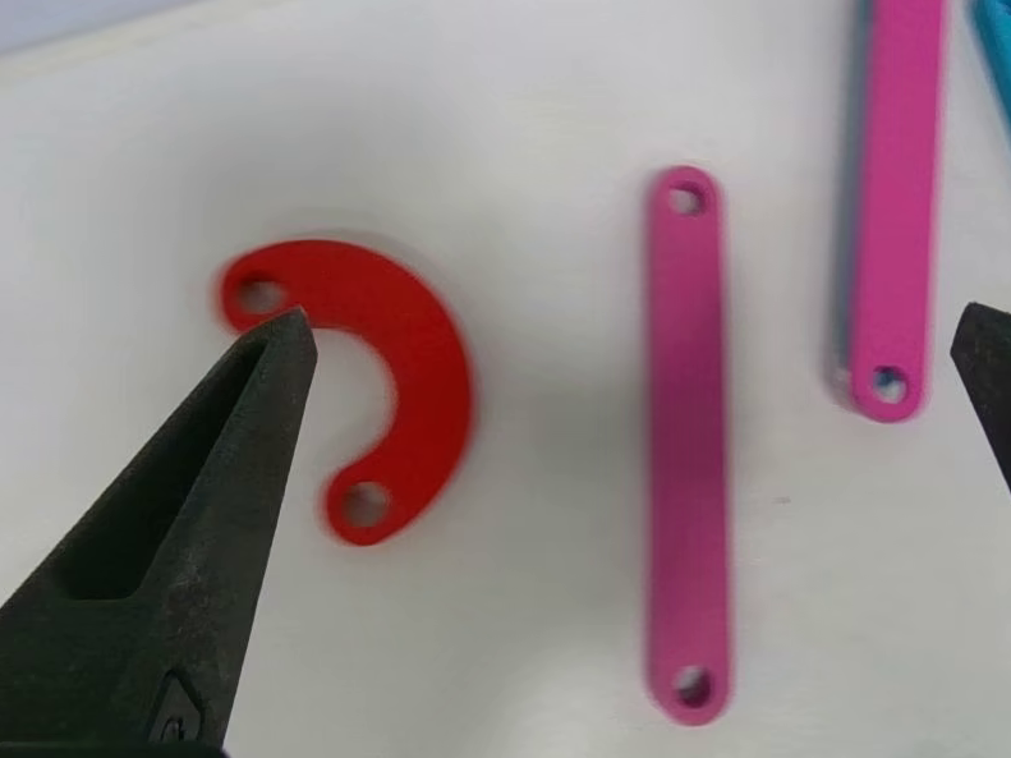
Input: How long do you think the pink strip @ (686, 426) is?
Output: 12.8 cm.
Input: Teleop here, how wide is the pink strip @ (686, 426) so I can set the jaws?
Output: 1.9 cm.
Input: Any idea how far the red C-shaped curve @ (395, 359) is from the pink strip @ (686, 426)?
Output: 6.7 cm.
Input: Give me the depth of the red C-shaped curve @ (395, 359).
Output: 18.3 cm.
